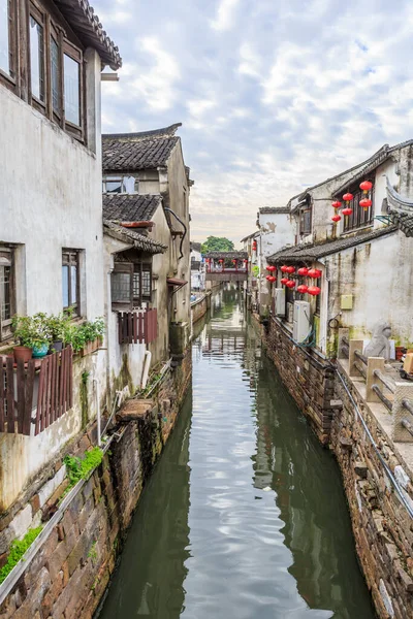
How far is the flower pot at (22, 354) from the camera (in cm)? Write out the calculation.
Edge pixels: (13, 354), (32, 354)
Actual size ≈ 21.0 cm
Size in pixels = 32 - 13 = 19 px
Focal length ≈ 460 px
Depth = focal length · actual size / size in pixels = 460 · 21.0 / 19 = 508.4 cm
